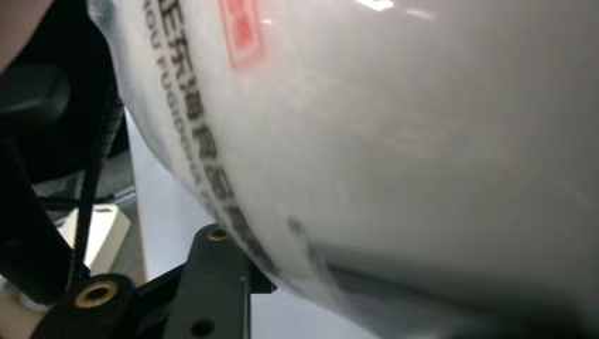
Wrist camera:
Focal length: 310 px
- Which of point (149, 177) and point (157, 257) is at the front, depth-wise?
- Point (157, 257).
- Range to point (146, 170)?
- Approximately 28 centimeters.
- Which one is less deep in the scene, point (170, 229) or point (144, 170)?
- Point (170, 229).
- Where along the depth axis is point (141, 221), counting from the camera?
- Approximately 24 centimeters.
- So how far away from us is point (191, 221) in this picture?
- Approximately 23 centimeters.
